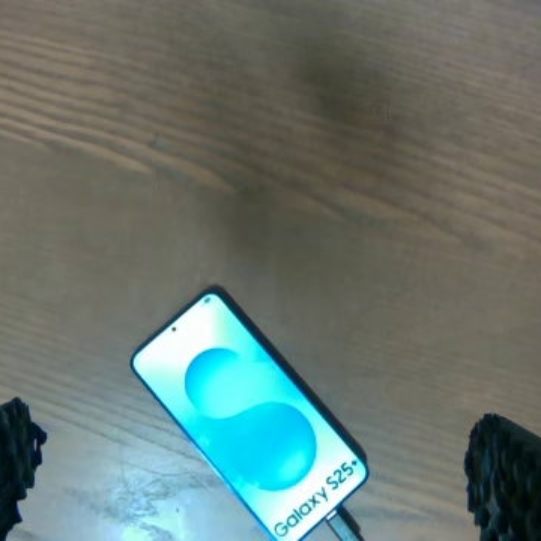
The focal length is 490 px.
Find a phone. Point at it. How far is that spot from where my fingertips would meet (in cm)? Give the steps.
Where the fingertips would meet: pixel (246, 443), depth: about 9.5 cm
Phone: pixel (275, 445), depth: about 30.8 cm
Forward = object depth - fingertip depth = 30.8 - 9.5 = 21.3 cm
Right of the fingertips: about 1.6 cm
Down from the fingertips: about 7.7 cm
Straight-line distance = sqrt(forward^2 + right^2 + down^2) = sqrt(21.3^2 + 1.6^2 + 7.7^2) = 22.7 cm
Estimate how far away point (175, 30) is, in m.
0.357
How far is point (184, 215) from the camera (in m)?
0.337
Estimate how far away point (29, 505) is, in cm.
30.9
